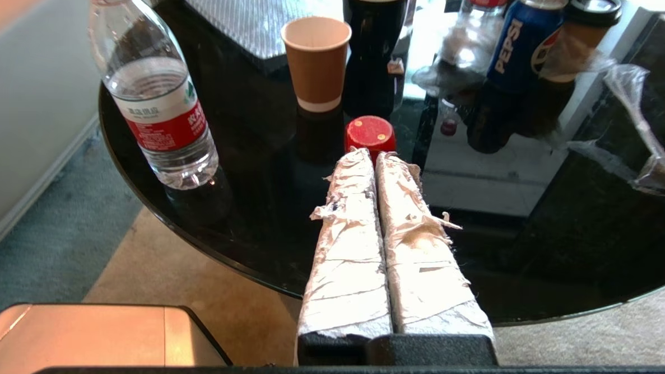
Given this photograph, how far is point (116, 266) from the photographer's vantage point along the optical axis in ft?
2.633

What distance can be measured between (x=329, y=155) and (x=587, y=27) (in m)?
0.349

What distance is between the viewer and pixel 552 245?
0.331 metres

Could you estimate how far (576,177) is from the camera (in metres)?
0.383

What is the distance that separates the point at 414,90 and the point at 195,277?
0.600m

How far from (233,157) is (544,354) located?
0.672m

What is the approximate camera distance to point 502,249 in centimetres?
33.0

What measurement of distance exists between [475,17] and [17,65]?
79.7 cm

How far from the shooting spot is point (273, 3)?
0.639 metres

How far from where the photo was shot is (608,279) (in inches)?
12.21

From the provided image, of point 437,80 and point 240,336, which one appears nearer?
point 437,80

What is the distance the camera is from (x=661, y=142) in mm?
417

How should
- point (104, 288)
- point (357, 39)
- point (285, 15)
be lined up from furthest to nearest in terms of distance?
point (104, 288) > point (285, 15) > point (357, 39)

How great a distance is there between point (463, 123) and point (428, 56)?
152 mm

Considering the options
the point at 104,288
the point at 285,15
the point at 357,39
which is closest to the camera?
the point at 357,39

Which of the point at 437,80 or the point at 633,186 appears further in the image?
the point at 437,80

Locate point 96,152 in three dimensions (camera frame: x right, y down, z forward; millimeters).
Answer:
(-670, -99, 1029)

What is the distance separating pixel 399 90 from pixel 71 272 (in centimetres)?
79.3

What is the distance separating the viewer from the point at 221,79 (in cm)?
49.6

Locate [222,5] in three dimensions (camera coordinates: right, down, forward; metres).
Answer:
(-0.194, -0.320, 0.636)

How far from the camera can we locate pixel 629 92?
1.290ft

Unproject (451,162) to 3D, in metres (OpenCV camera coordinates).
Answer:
(0.132, -0.027, 0.399)

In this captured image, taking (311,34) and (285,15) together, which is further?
(285,15)
